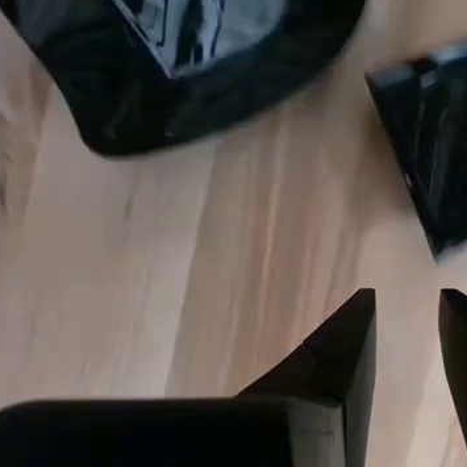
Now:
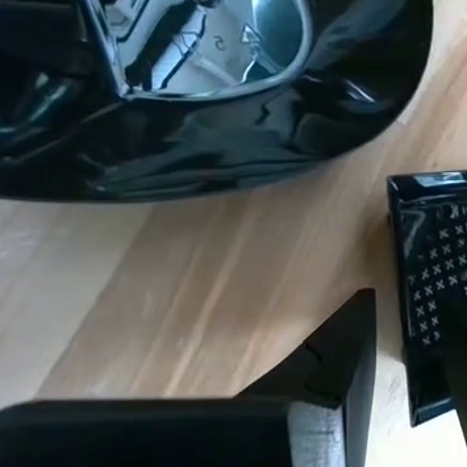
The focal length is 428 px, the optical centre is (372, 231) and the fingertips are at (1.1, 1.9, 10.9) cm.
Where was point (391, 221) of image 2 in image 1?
[382, 119]
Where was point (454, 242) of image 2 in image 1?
[454, 119]
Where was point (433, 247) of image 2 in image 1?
[436, 131]
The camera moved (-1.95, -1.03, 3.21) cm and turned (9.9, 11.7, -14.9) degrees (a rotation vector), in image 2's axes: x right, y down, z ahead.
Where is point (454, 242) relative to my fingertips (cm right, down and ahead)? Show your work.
In image 1: (454, 119)
Lens distortion: small
Corrected for the turn = (454, 119) rotated by (-9.9, -11.7, 14.9) degrees = (381, 209)
Shift in x = 381 - 454 = -73 px
Pixels from centre = 381 - 372 = 9 px
Depth = (focal length * move right - pixels from centre * move ahead) / shift = (428 * (-1.95) - 9 * 3.21) / (-73) = (-834.6 - 28.89) / (-73) = -863.49 / (-73) = 11.8 cm
Right of the camera = (x - centre x) * depth / focal length = (454 - 372) * 11.8 / 428 = 2.3 cm
Down from the camera = (y - centre y) * depth / focal length = (242 - 231) * 11.8 / 428 = 0.3 cm
Offset = (right, down, depth) - fingertips = (2.3, 0.3, 11.8) - (1.1, 1.9, 10.9) = (1.2, -1.6, 0.9) cm
Between the fingers? maybe
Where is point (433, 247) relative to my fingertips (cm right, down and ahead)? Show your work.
In image 1: (436, 131)
Lens distortion: small
Corrected for the turn = (436, 131) rotated by (-9.9, -11.7, 14.9) degrees = (362, 215)
Shift in x = 362 - 433 = -71 px
Pixels from centre = 362 - 372 = -10 px
Depth = (focal length * move right - pixels from centre * move ahead) / shift = (428 * (-1.95) - (-10) * 3.21) / (-71) = (-834.6 - (-32.1)) / (-71) = -802.5 / (-71) = 11.3 cm
Right of the camera = (x - centre x) * depth / focal length = (433 - 372) * 11.3 / 428 = 1.6 cm
Down from the camera = (y - centre y) * depth / focal length = (247 - 231) * 11.3 / 428 = 0.4 cm
Offset = (right, down, depth) - fingertips = (1.6, 0.4, 11.3) - (1.1, 1.9, 10.9) = (0.5, -1.5, 0.4) cm
Between the fingers? maybe
